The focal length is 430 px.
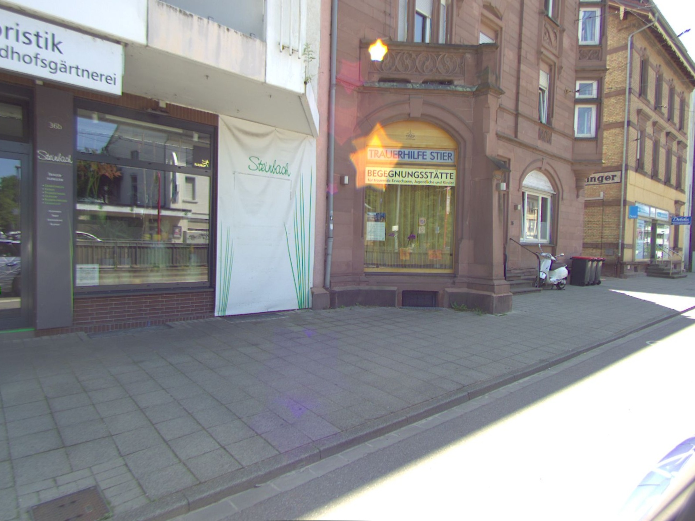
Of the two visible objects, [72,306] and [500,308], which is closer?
[72,306]

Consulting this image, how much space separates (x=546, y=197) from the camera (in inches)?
660

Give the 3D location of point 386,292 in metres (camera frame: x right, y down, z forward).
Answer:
(0.81, 0.65, 9.20)

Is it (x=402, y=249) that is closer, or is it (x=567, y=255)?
(x=402, y=249)

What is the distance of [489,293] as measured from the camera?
30.1 ft

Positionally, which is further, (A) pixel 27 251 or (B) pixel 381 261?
(B) pixel 381 261

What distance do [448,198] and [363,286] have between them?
9.89 ft

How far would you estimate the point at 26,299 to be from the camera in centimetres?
525

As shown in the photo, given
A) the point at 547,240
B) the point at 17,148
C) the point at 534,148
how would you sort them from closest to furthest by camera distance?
1. the point at 17,148
2. the point at 534,148
3. the point at 547,240

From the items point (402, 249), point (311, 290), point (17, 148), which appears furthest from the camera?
point (402, 249)

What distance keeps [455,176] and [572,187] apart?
957cm

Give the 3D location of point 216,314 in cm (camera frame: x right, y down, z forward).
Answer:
(-219, 88, 712)

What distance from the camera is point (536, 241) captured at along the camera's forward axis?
1577 cm

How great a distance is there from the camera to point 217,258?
7.04 m

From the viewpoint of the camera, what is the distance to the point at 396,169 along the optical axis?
960 cm

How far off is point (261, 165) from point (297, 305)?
2603 millimetres

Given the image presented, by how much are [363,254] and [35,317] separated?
599 cm

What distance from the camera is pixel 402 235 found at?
1014cm

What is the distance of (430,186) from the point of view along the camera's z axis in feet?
33.4

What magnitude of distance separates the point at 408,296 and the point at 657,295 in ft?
30.4

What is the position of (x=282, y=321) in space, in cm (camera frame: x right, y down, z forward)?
(-106, 96, 698)

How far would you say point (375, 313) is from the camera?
826cm

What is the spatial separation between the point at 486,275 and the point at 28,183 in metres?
8.21
